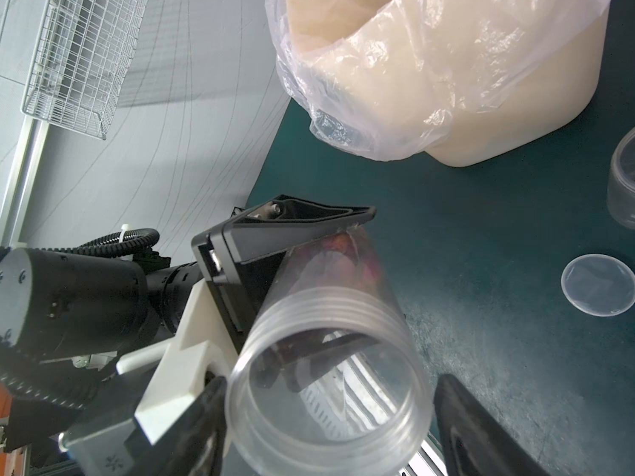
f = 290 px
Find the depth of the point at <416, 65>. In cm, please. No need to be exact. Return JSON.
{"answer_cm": 17}
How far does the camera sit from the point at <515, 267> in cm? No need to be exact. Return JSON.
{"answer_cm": 32}
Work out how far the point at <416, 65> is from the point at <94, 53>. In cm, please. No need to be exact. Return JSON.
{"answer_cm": 52}
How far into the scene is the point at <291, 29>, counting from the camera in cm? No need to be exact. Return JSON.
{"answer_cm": 22}
